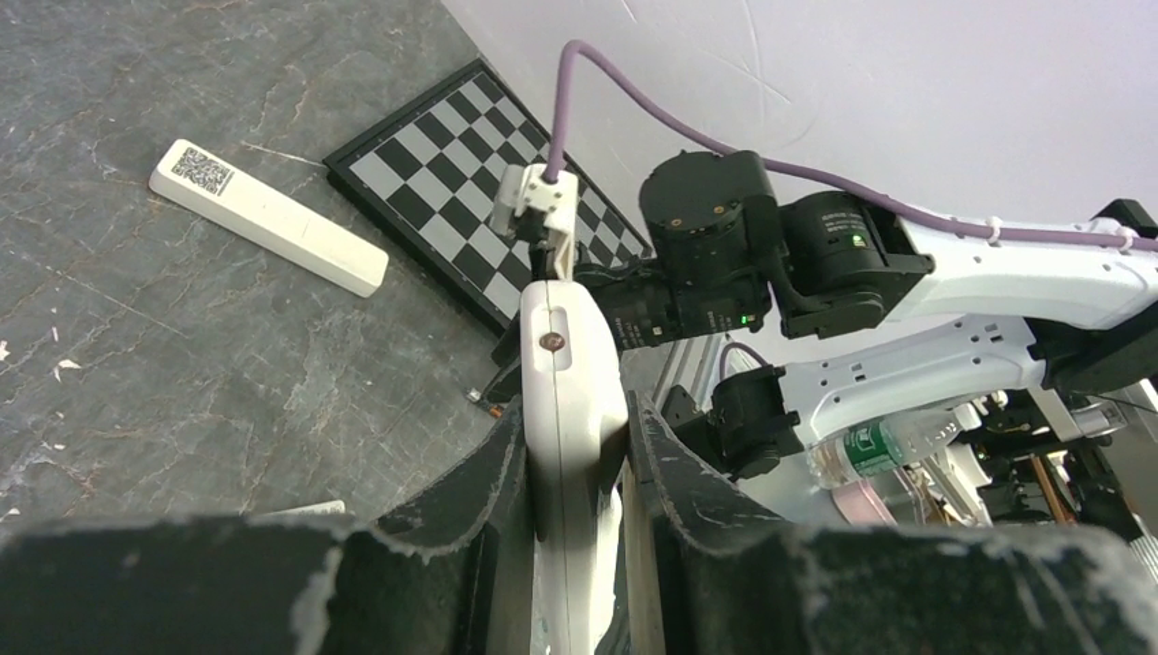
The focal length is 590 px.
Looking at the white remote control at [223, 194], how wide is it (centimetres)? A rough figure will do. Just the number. 4
